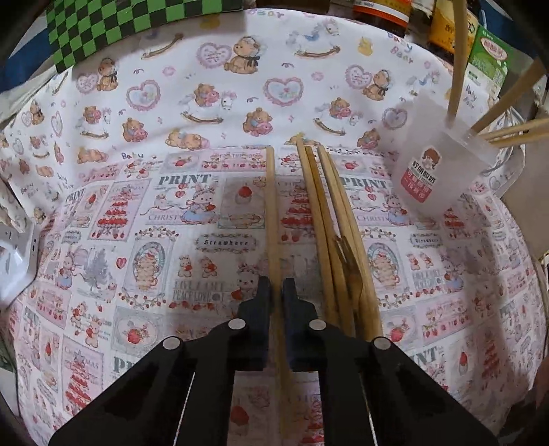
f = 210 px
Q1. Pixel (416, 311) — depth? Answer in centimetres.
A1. 12.0 cm, roughly.

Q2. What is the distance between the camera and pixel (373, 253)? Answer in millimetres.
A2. Somewhere near 147 mm.

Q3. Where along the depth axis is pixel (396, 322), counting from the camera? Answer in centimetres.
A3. Roughly 11.7 cm from the viewpoint.

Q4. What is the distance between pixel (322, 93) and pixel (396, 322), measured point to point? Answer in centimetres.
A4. Just about 20.4 cm.

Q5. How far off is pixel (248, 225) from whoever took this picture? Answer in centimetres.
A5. Somewhere near 15.6 cm.

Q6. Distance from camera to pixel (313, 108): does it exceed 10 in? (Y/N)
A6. N

